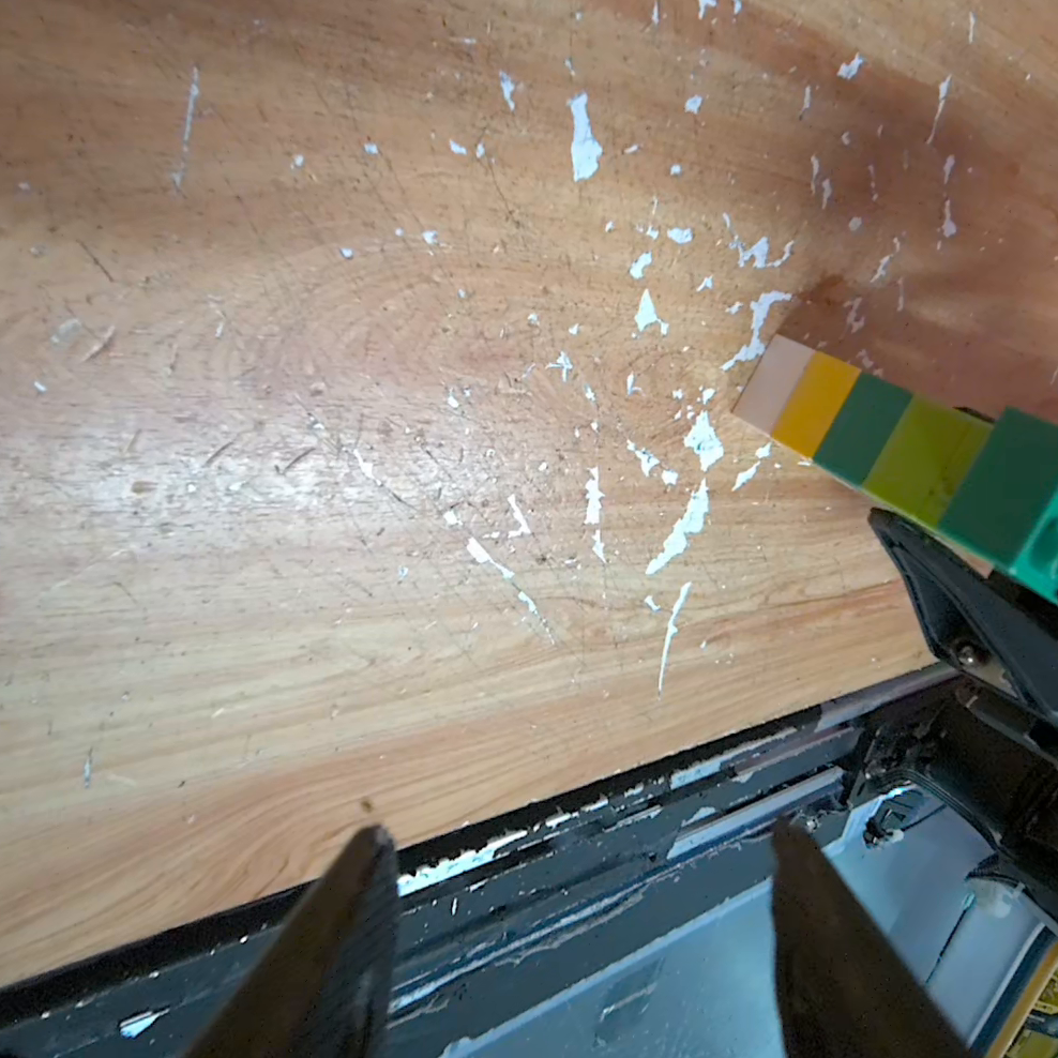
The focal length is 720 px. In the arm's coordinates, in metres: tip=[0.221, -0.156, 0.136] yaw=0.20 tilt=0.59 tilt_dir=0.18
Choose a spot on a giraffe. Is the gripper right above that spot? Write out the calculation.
Giraffe: pixel (926, 459)
Going straight down, the gripper lands at: (310, 473)
Gap right in the picture ≈ 0.154 m
Gap up in the picture ≈ -0.010 m
Picture right, in the arm's axes = (cos(yaw), sin(yaw)) = (cos(0.20), sin(0.20)) = (0.980, 0.199)
Picture up, in the arm's axes = (-sin(yaw), cos(yaw)) = (-0.199, 0.980)
Move = gap right × picture right + gap up × picture up = 0.154 × (0.980, 0.199) + (-0.010) × (-0.199, 0.980) = (0.153, 0.021) m
New position = tip + move = (0.221, -0.156) + (0.153, 0.021) = (0.374, -0.135) m
Distance to move = √(0.153² + 0.021²) = 0.154 m
Lined up (within 0.02 m)? 0.154 ≥ 0.02, so no
